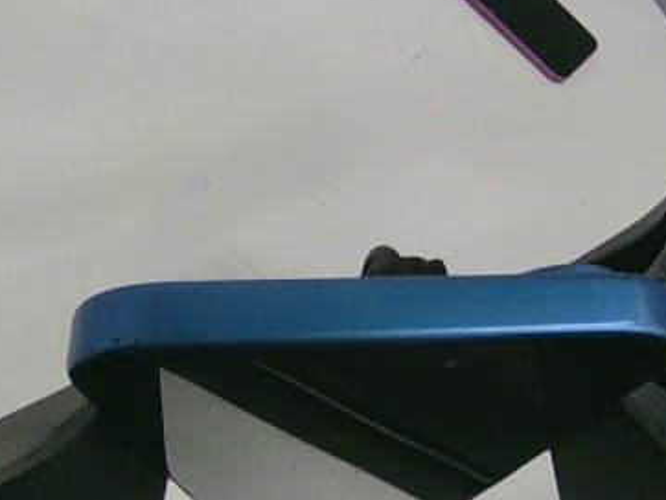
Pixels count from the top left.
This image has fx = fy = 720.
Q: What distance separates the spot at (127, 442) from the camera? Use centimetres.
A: Close to 11.1 centimetres.
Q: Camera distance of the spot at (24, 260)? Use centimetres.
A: The depth is 42.7 centimetres.
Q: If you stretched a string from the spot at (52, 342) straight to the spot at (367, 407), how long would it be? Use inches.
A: About 14.1 inches, straight-line.
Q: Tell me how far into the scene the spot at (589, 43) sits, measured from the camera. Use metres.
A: 0.621 metres, roughly.
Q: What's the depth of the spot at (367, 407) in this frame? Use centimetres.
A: About 9.5 centimetres.
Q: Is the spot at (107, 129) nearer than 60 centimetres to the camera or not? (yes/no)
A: Yes.
